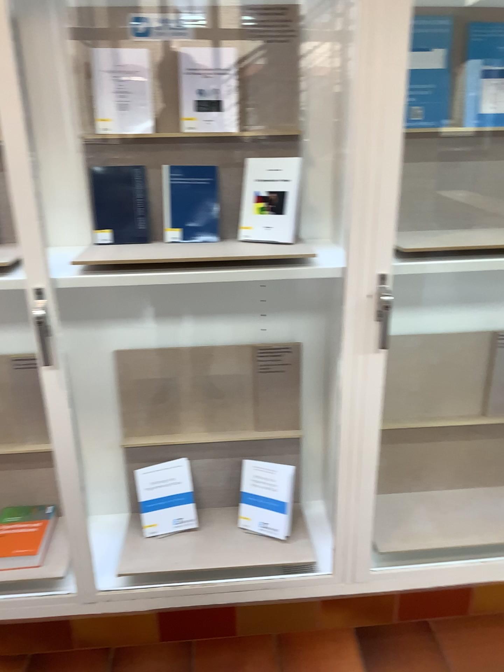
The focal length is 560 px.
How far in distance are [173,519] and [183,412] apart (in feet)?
1.20

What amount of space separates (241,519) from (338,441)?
49cm

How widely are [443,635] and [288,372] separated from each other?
928mm

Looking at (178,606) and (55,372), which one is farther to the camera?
(178,606)

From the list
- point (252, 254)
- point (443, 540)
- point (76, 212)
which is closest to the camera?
point (252, 254)

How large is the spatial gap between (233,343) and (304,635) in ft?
3.01

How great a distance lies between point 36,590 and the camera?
5.56 feet

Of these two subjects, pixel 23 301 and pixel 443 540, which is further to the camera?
pixel 443 540

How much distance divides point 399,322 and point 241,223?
66cm

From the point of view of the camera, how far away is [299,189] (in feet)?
5.31

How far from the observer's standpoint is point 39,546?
1730mm

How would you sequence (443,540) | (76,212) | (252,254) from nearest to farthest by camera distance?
(252,254)
(76,212)
(443,540)

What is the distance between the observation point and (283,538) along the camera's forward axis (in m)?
1.82

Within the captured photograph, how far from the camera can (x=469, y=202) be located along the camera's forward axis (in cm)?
168

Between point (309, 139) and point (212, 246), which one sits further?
point (309, 139)

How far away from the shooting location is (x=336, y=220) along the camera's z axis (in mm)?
1357

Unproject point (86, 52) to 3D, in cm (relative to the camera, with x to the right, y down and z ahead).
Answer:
(-44, -73, 148)

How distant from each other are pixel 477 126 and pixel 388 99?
1.15 feet

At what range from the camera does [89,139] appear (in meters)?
1.53

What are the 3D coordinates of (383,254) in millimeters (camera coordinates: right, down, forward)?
(336, -188, 1417)

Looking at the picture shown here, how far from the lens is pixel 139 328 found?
1.77 metres

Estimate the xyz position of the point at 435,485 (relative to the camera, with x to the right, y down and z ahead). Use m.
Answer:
(0.67, 0.57, 2.02)

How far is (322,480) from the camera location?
1712 millimetres
